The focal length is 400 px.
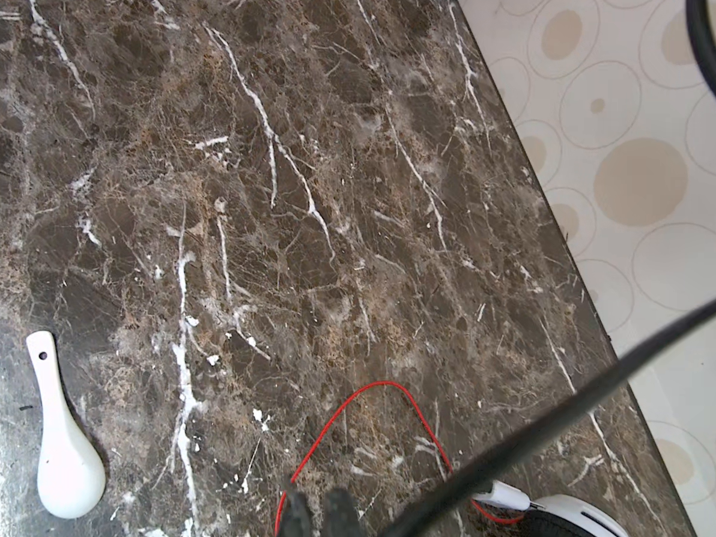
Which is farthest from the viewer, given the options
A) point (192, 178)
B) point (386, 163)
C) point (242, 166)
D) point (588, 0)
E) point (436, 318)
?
point (588, 0)

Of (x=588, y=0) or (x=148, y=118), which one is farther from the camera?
(x=588, y=0)

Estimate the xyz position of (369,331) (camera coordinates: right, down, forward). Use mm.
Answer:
(10, 64, 439)

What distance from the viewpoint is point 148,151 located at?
0.40 metres

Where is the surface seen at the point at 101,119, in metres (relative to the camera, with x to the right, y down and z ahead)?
(-0.260, -0.140, 0.388)

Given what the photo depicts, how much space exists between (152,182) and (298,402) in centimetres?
25.1

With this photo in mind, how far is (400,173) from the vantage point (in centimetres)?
53.2

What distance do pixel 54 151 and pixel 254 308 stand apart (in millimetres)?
235

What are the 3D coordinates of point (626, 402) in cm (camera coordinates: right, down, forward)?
(34.9, 16.6, 56.5)

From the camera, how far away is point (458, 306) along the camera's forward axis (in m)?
0.50

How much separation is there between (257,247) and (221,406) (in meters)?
0.15

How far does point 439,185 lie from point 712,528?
538 millimetres

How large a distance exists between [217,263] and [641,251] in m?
0.55

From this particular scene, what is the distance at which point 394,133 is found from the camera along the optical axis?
55.0cm

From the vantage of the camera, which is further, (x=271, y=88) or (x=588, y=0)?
(x=588, y=0)

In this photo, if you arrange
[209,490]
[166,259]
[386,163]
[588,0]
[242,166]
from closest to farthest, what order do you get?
[209,490], [166,259], [242,166], [386,163], [588,0]

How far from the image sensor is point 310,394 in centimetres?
38.9

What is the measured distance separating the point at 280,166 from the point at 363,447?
0.29m

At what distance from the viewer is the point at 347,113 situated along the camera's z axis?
52.7cm

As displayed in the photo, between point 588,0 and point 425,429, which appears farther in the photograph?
point 588,0

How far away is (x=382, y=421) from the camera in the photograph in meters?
0.41

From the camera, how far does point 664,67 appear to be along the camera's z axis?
0.52 m

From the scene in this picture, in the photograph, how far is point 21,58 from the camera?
37.4 centimetres
